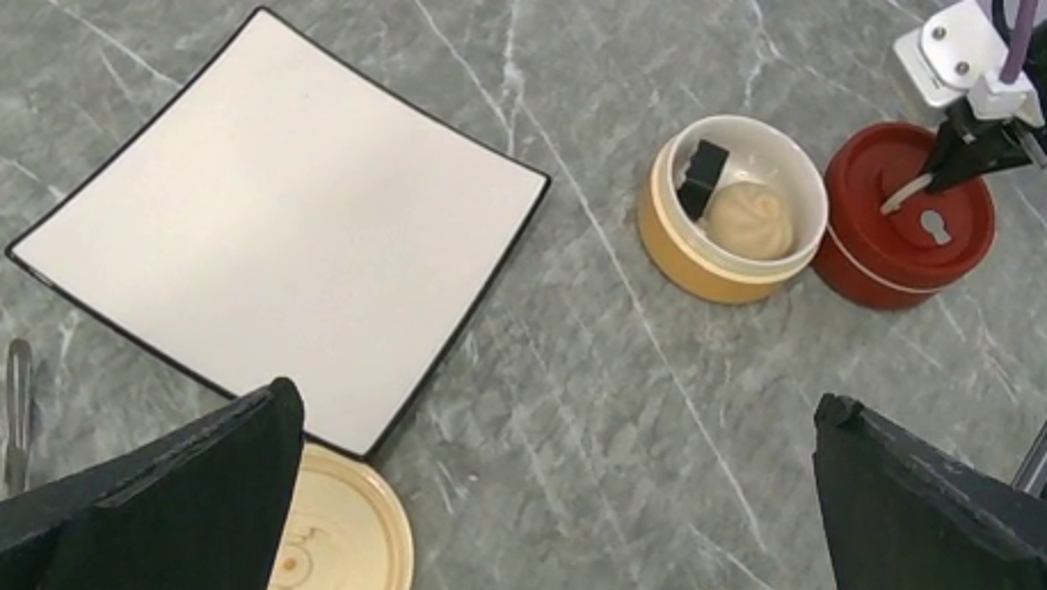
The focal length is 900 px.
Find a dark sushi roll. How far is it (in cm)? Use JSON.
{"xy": [702, 170], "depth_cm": 55.3}
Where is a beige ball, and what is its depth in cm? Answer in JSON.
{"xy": [748, 220], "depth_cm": 55.8}
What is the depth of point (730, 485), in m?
0.529
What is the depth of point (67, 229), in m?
0.469
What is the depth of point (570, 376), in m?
0.531
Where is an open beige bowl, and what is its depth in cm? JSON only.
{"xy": [668, 236], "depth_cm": 54.4}
